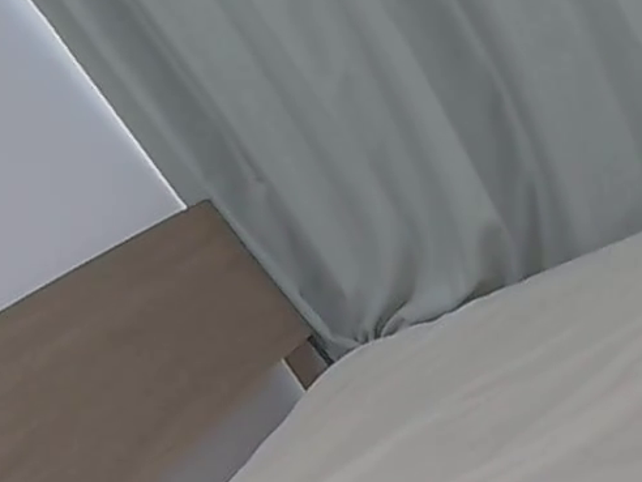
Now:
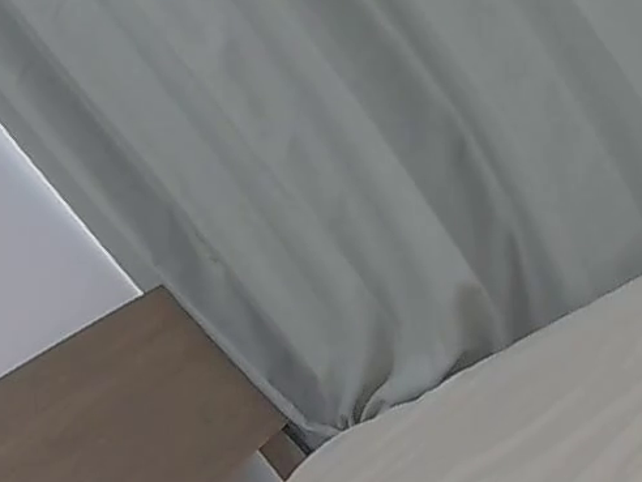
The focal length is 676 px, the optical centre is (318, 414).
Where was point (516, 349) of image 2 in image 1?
[527, 283]
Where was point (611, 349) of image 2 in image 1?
[614, 288]
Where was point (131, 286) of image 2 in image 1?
[177, 199]
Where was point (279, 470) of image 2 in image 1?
[302, 377]
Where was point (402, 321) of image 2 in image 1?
[427, 251]
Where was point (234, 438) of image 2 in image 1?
[268, 342]
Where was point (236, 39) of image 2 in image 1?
out of view
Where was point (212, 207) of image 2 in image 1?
[263, 132]
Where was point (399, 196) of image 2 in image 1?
[440, 140]
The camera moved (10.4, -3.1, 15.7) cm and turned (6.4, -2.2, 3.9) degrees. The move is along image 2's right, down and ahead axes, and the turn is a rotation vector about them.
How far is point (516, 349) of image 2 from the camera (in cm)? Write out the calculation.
In image 1: (527, 283)
Lens distortion: too large to triangulate
Depth ~ 102.9 cm
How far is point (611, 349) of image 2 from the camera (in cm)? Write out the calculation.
In image 1: (614, 288)
Lens distortion: too large to triangulate
Depth ~ 71.4 cm
